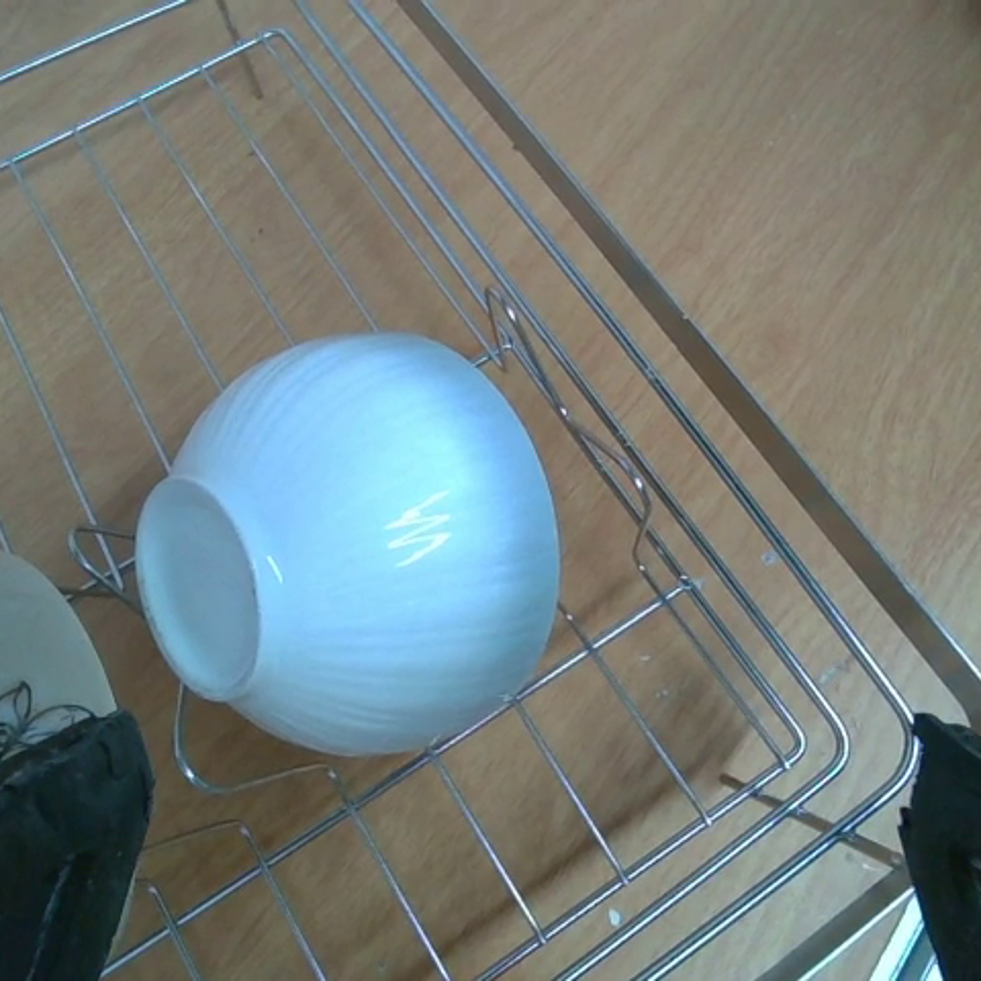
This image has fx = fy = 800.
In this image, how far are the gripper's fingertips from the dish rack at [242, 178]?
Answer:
About 335 mm
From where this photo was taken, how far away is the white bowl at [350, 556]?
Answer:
About 174 mm
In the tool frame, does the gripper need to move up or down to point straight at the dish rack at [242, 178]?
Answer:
Up
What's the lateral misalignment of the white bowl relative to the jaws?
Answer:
38 mm to the left
